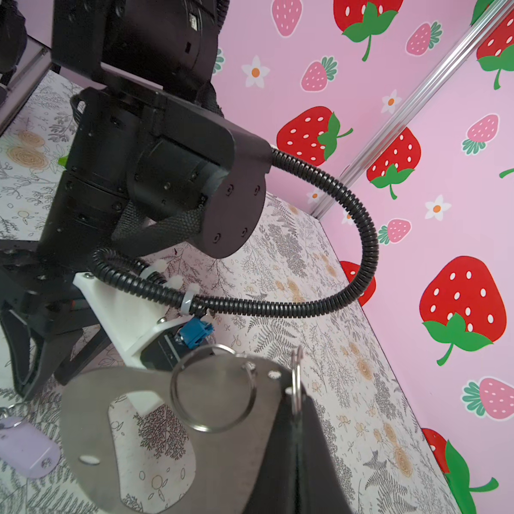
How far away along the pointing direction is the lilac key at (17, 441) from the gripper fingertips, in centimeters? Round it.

6 cm

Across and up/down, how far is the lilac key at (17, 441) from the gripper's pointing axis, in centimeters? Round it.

19 cm to the left, 12 cm down

